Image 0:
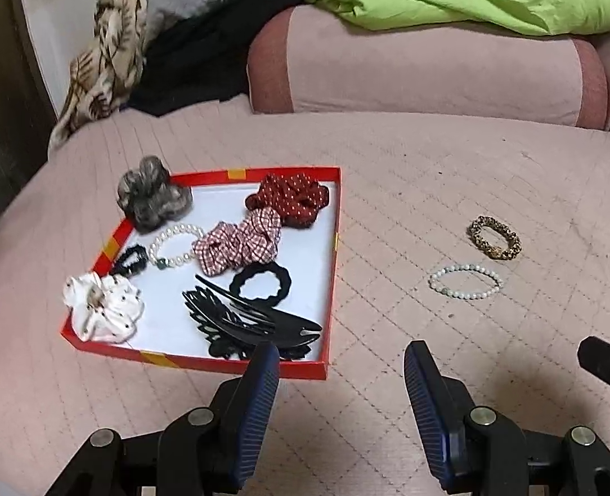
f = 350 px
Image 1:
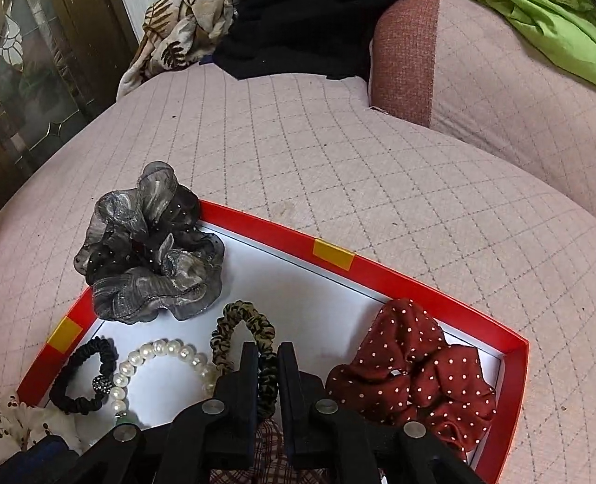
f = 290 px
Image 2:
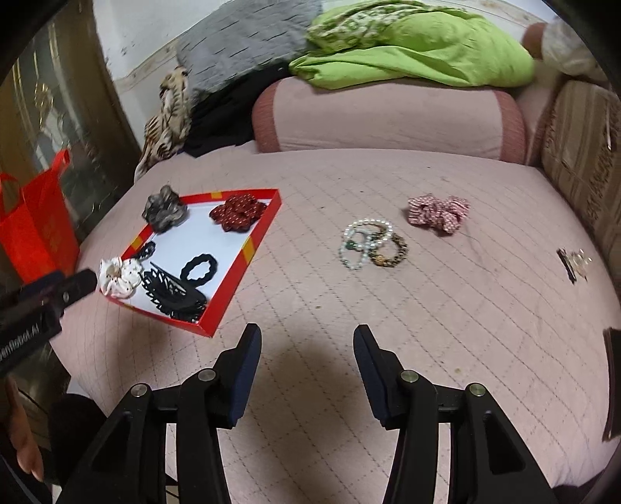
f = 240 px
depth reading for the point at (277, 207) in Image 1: 23.4 centimetres
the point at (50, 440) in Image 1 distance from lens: 6.9 centimetres
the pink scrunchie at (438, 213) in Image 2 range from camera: 27.7 centimetres
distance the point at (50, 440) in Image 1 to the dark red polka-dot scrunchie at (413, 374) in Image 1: 17.9 centimetres
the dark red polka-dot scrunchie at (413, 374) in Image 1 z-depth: 11.6 centimetres
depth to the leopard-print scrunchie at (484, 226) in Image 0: 35.8 centimetres
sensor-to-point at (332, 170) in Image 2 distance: 45.5 centimetres
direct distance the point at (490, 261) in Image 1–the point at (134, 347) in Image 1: 26.3 centimetres
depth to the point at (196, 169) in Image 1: 27.9 centimetres
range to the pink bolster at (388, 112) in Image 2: 47.2 centimetres
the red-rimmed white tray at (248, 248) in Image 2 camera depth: 30.7 centimetres
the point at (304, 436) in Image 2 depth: 16.3 centimetres
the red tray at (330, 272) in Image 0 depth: 32.7 centimetres
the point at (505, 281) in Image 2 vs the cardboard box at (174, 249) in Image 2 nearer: the point at (505, 281) in Image 2
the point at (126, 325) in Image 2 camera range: 27.2 centimetres
